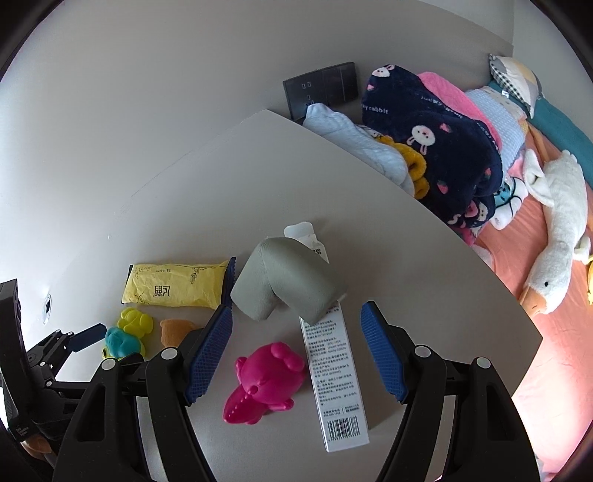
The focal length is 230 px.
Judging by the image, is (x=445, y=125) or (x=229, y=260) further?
(x=445, y=125)

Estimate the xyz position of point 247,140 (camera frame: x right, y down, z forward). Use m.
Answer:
(-0.069, -0.153, 0.289)

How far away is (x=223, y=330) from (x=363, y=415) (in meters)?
0.094

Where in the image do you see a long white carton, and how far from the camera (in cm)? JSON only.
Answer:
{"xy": [334, 371], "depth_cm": 12.0}

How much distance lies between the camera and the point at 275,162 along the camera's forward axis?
25.2cm

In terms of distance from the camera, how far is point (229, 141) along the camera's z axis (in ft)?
0.980

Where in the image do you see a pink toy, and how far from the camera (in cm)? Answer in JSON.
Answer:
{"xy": [266, 382], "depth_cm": 11.1}

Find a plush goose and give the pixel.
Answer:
(556, 230)

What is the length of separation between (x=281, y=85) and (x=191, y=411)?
452 mm

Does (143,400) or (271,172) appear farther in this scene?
(271,172)

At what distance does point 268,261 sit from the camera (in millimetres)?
130

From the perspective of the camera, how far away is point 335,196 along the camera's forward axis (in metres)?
0.212

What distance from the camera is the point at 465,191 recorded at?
26.5 cm

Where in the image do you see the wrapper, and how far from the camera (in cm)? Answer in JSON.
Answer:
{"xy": [177, 284], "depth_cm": 17.6}

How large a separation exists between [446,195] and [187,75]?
42.1 centimetres

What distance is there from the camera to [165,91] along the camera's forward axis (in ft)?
0.716

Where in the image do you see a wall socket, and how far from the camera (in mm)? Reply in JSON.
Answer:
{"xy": [319, 89], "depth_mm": 349}

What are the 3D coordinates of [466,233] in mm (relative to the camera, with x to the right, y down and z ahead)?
(332, -30, 352)

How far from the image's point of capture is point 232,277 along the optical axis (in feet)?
0.593

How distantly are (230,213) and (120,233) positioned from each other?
18.8 centimetres

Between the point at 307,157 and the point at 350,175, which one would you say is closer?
the point at 350,175

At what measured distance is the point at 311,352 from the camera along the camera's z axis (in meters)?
0.127
